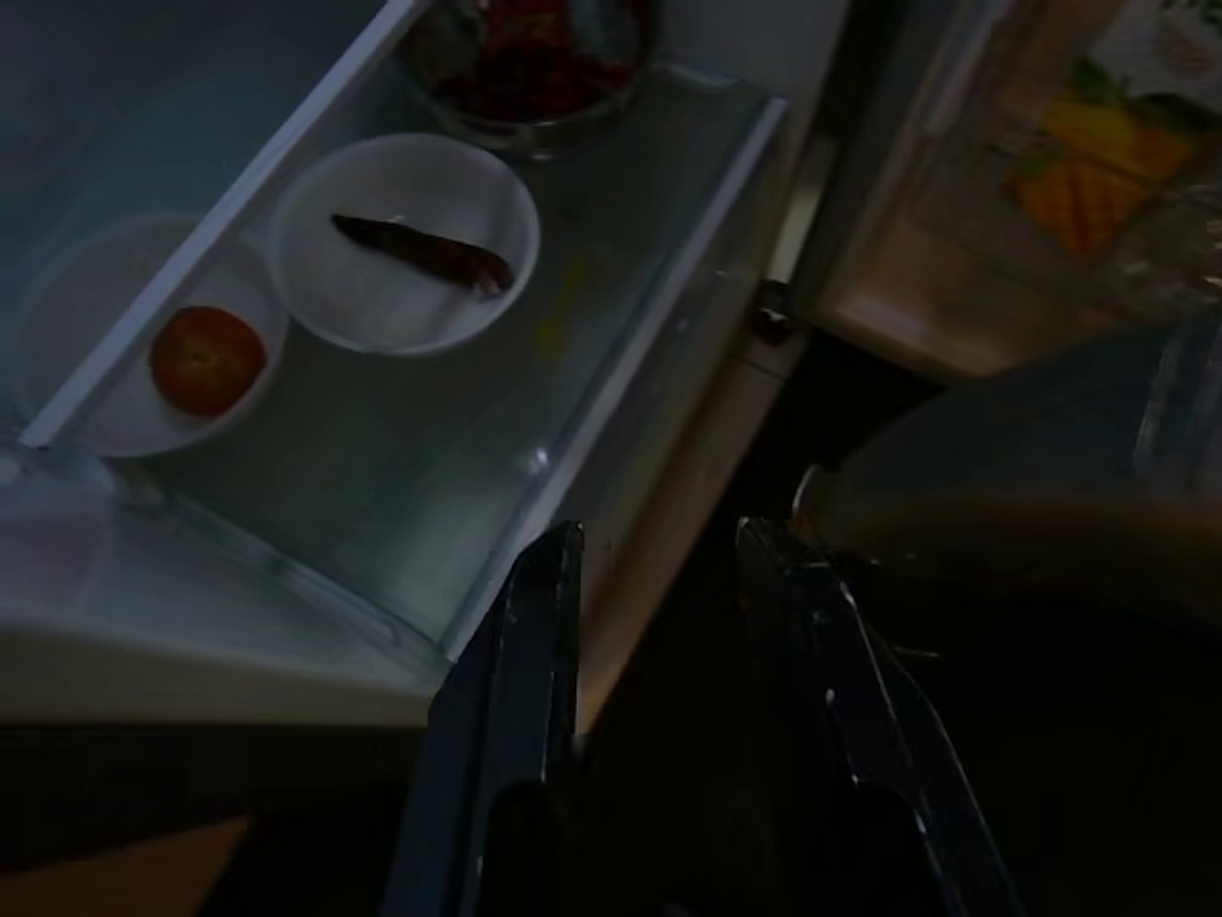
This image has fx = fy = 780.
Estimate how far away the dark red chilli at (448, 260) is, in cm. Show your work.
True size ≈ 10.8 cm
Endpoints: (333, 222), (512, 282)
Size in pixels = √((512 − 333)² + (282 − 222)²) = 189 px
Depth = focal length × true size ÷ size in pixels = 780 × 10.8 ÷ 189 = 44.6 cm
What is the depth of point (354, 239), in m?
0.438
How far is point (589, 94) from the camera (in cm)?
46.0
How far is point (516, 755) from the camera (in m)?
0.067
